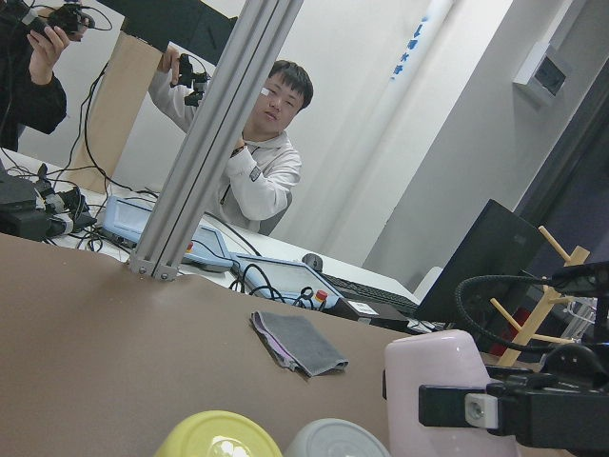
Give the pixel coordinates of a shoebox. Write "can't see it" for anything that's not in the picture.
can't see it
please estimate depth for the point at (137, 286)
About 60.6 cm.
